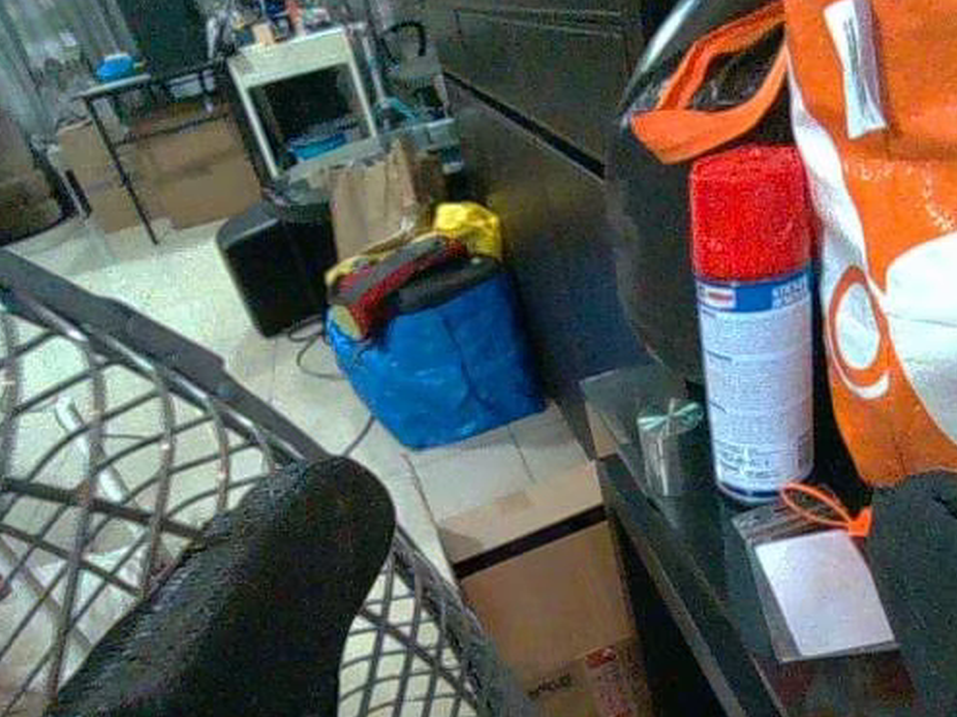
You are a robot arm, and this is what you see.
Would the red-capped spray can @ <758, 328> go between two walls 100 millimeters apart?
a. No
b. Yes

b. Yes

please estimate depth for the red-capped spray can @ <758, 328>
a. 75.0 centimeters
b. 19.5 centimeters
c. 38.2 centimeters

c. 38.2 centimeters

